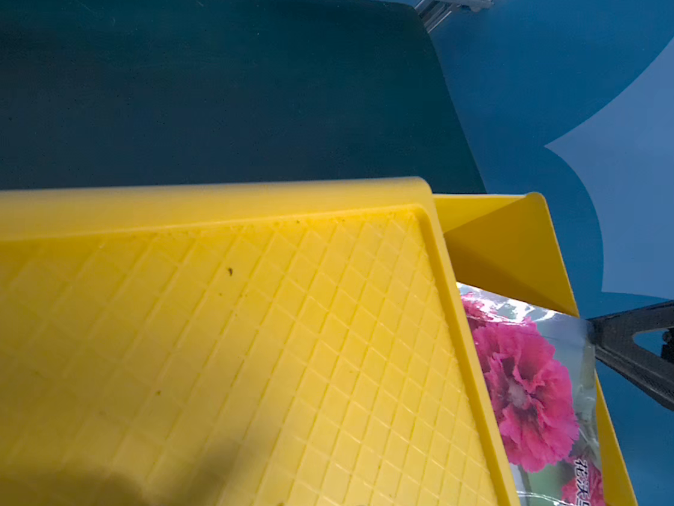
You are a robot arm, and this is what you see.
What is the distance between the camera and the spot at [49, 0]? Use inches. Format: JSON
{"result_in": 11.7}
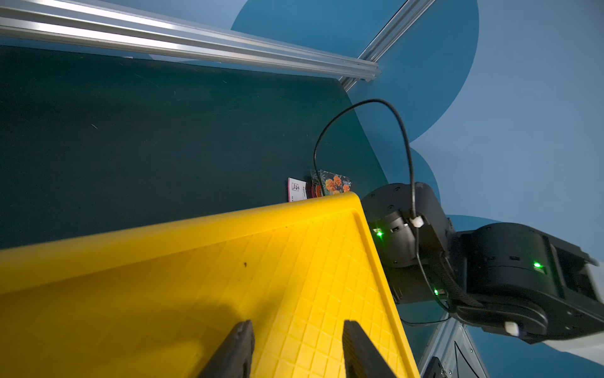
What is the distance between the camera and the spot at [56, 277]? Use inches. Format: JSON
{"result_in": 2.7}
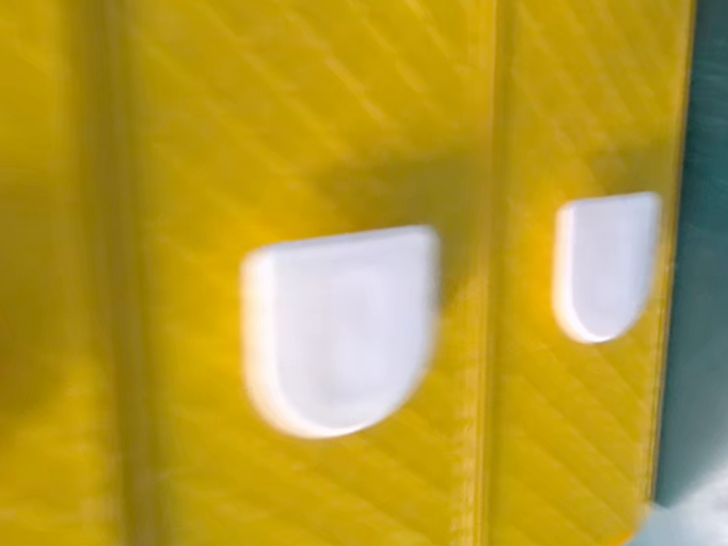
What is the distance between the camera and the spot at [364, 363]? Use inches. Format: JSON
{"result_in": 5.2}
